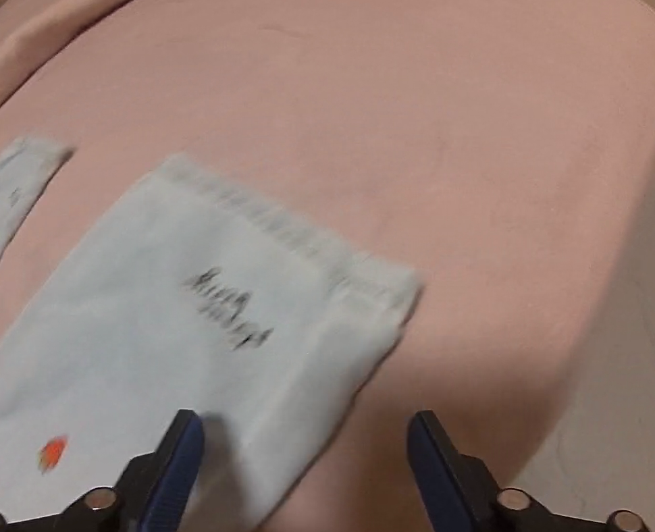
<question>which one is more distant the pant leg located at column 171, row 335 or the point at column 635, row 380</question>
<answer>point at column 635, row 380</answer>
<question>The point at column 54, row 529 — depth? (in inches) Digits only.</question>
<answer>2.3</answer>
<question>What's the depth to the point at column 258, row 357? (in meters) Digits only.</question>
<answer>0.130</answer>
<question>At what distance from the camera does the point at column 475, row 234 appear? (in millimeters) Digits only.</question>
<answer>135</answer>
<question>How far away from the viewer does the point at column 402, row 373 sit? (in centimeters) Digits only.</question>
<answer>11.7</answer>
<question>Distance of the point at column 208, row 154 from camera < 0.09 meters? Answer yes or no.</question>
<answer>No</answer>
